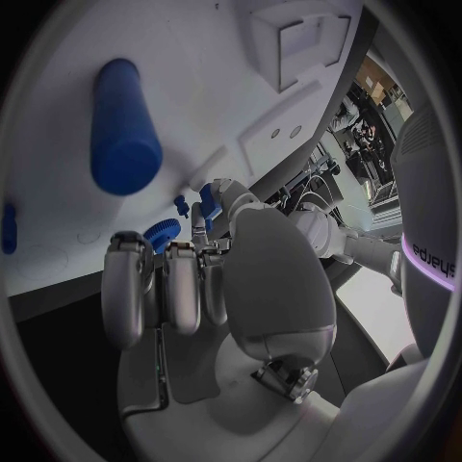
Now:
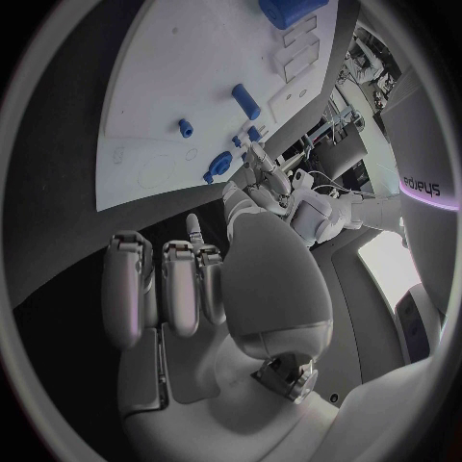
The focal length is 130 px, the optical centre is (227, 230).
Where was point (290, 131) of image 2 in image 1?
[269, 183]
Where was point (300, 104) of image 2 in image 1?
[288, 149]
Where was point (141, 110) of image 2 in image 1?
out of view
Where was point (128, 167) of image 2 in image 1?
out of view
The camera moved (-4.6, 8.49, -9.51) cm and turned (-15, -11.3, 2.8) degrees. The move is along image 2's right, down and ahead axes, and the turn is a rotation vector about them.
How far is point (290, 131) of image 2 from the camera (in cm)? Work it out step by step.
Same point in image 1: (269, 183)
Lens distortion: too large to triangulate
Depth ≈ 39.9 cm
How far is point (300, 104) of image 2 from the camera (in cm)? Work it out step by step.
Same point in image 1: (288, 149)
Lens distortion: too large to triangulate
Depth ≈ 23.6 cm
